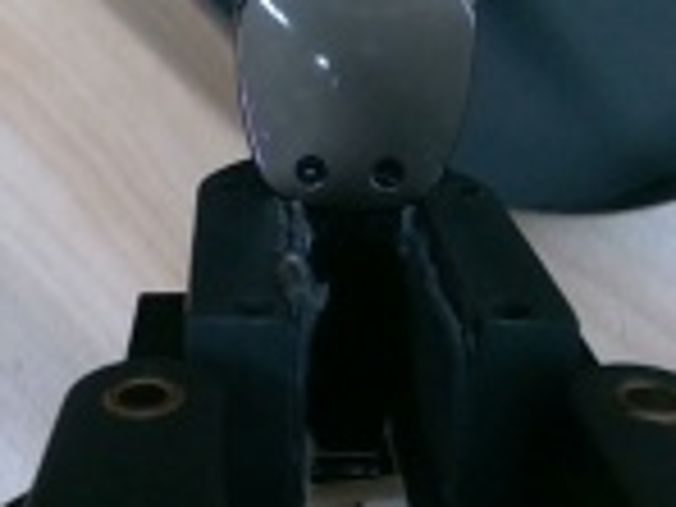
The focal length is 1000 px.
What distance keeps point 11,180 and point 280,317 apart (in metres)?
0.17

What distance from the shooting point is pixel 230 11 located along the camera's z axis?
22.3cm

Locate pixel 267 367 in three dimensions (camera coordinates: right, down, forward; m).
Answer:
(-0.006, 0.009, 0.078)

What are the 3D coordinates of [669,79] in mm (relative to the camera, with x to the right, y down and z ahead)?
(78, -41, 241)

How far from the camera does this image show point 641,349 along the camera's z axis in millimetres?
246

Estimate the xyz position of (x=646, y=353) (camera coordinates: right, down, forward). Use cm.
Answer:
(7.3, 2.4, 24.6)

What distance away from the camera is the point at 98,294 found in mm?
229

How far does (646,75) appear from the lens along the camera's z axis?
9.44 inches

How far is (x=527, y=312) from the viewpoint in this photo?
80 millimetres

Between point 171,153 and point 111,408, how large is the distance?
0.16 meters

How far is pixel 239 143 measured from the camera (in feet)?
0.76

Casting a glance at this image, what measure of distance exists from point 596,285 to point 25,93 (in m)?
0.14

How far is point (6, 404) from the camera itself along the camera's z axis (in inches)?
8.98

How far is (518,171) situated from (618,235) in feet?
0.10

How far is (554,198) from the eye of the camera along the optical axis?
239 mm

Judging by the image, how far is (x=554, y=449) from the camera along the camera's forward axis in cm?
7.9

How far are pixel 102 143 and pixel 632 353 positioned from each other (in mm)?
135
